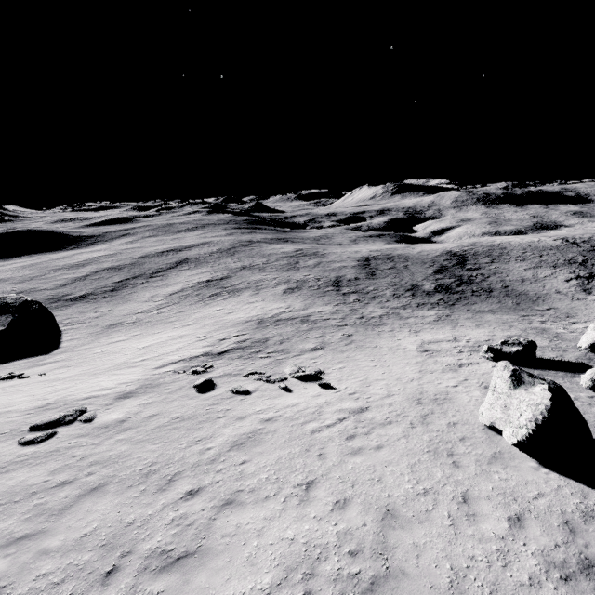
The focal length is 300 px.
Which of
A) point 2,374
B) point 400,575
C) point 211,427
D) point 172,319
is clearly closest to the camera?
point 400,575

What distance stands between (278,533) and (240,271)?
55.0 meters

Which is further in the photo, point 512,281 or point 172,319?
point 512,281

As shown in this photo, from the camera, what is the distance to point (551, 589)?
18.6 ft

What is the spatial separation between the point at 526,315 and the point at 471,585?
125 feet

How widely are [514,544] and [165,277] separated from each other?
6388 cm

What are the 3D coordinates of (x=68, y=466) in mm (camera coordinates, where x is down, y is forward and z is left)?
(5566, 9812, 7559)

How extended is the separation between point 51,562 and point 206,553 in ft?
11.0

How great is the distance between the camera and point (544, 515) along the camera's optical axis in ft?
23.7

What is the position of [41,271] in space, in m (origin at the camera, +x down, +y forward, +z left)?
(-6.54, 76.06, 65.49)

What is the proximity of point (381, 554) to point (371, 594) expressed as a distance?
2.64 feet

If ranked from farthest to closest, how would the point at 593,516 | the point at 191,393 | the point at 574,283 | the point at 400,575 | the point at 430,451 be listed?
the point at 574,283 > the point at 191,393 > the point at 430,451 > the point at 593,516 > the point at 400,575

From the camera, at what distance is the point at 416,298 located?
40.6 m

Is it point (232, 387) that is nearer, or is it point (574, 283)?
point (232, 387)

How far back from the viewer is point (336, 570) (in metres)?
6.12

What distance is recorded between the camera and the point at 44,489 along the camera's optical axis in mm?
8766

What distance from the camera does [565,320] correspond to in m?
33.5

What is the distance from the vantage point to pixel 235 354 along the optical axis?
22.3m

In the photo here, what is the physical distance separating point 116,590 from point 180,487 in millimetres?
2710

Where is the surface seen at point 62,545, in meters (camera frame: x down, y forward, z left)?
(5.75, 6.90, 5.44)

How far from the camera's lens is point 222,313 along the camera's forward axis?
35.8 meters

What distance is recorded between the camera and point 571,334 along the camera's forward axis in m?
28.1
